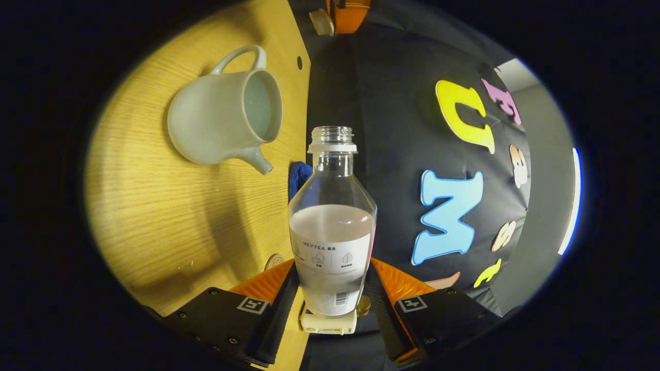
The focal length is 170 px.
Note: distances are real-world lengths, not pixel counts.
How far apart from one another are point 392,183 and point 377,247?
229mm

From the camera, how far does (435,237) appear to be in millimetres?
451

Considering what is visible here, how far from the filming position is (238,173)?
17.5 cm

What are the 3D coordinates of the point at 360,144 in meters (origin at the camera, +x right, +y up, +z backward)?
(0.082, 0.146, -0.440)

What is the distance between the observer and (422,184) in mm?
429

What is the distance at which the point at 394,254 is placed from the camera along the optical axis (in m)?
0.472

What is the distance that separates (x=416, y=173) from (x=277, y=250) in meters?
0.418

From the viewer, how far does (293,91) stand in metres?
0.351

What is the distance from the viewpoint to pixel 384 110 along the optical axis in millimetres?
417

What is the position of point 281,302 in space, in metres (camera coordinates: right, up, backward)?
(-0.029, -0.076, -0.073)

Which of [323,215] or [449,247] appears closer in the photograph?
[323,215]

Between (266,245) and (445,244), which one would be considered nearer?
(266,245)

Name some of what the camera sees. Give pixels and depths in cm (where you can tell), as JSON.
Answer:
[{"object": "teapot", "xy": [224, 116], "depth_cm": 6.2}, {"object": "water bottle", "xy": [332, 226]}, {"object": "pale woodgrain tabletop", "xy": [170, 221]}]

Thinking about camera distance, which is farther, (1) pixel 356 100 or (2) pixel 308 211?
(1) pixel 356 100

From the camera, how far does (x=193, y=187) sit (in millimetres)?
105

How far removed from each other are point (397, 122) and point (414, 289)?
472 millimetres

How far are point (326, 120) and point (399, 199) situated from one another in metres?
0.341

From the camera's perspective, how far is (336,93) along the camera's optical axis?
0.435 meters
